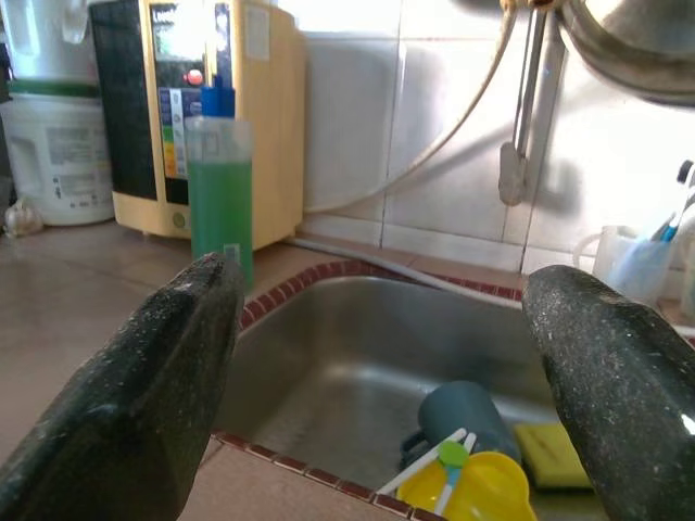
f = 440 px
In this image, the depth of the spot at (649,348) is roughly 6.6 centimetres.
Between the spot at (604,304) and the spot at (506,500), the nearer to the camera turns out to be the spot at (604,304).
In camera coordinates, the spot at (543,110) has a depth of 50.2 centimetres.
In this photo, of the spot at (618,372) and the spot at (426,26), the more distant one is the spot at (426,26).
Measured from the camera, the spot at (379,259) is 54.7 centimetres away.
